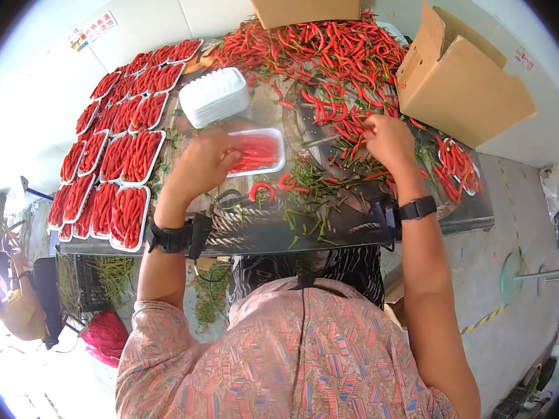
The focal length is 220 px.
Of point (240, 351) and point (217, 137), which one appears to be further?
point (217, 137)

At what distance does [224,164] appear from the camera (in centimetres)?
29.8

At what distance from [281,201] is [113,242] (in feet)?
1.166

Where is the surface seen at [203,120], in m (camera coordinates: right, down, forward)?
(-0.156, -0.185, 0.399)

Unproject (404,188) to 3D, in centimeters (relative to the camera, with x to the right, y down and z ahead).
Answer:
(17.4, -3.1, 26.3)

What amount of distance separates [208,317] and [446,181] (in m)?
1.103

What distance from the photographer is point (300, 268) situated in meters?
0.998

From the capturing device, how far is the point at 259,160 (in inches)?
14.47

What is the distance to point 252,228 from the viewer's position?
359 millimetres

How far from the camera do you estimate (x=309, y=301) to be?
27.2cm

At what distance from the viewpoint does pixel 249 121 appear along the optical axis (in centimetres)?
41.6

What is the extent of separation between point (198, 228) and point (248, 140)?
7.01 inches

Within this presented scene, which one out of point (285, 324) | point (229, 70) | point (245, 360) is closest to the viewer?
point (245, 360)

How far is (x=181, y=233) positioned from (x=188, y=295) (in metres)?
0.922

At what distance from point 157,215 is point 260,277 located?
0.935ft

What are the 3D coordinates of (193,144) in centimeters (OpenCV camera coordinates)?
(-12.0, -9.2, 27.6)

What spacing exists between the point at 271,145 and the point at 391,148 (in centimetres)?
20.6

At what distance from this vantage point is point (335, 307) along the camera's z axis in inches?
9.91

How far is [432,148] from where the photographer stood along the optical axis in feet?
1.272

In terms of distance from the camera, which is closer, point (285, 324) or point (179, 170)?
point (285, 324)

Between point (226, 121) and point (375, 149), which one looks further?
point (226, 121)

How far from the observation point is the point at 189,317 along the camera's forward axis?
38.23 inches

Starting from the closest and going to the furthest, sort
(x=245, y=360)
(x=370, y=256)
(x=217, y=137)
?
(x=245, y=360) < (x=217, y=137) < (x=370, y=256)
